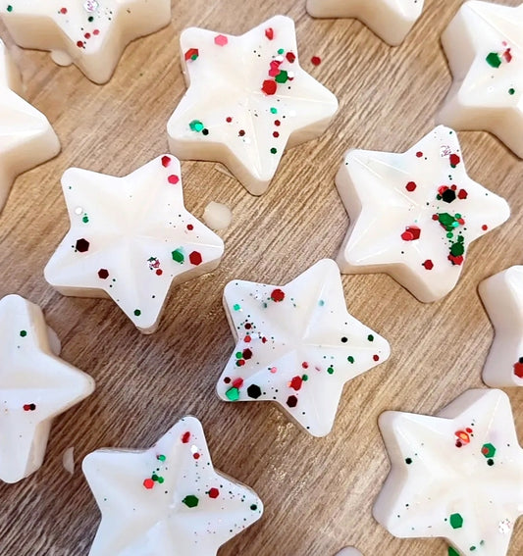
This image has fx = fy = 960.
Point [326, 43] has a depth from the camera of 21.8 cm.
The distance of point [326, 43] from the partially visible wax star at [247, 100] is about 2.5 cm.
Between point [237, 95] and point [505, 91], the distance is 5.9 cm.
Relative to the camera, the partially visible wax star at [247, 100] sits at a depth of 20.8 cm.
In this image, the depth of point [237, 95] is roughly 20.8 cm.
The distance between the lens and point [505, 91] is 21.1 cm.
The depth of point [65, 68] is 21.2 cm.
